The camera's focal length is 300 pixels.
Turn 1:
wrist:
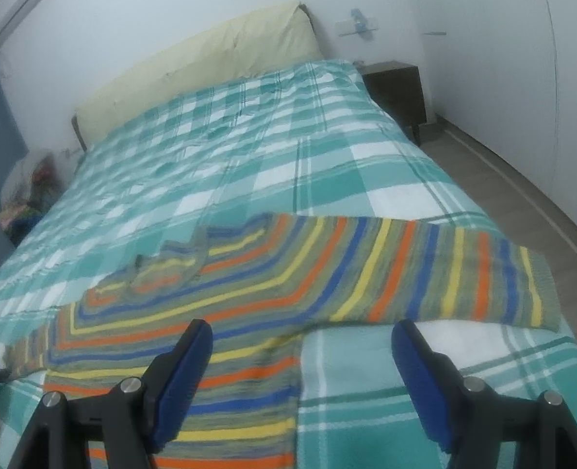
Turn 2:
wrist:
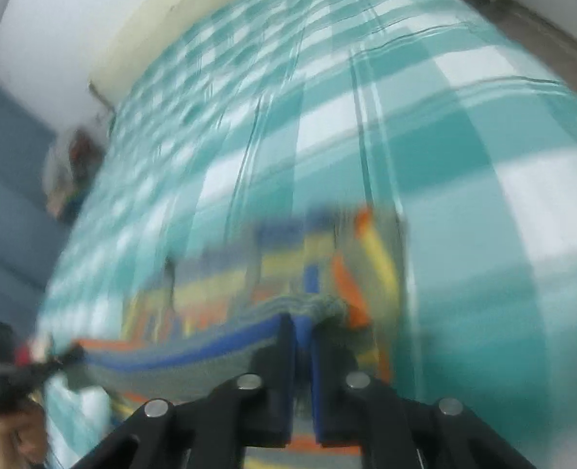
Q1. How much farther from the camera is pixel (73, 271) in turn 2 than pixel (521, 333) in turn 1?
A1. 67.6cm.

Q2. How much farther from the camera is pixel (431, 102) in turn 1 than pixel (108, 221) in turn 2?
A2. 82.6cm.

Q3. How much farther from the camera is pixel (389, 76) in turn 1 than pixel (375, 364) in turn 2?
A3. 111.3cm.

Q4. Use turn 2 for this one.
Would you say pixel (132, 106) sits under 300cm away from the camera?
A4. Yes.

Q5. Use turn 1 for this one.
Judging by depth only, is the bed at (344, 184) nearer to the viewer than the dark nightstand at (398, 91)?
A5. Yes.

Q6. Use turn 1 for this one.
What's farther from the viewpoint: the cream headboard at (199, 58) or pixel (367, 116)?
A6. The cream headboard at (199, 58).

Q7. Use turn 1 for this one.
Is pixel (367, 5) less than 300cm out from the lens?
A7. Yes.

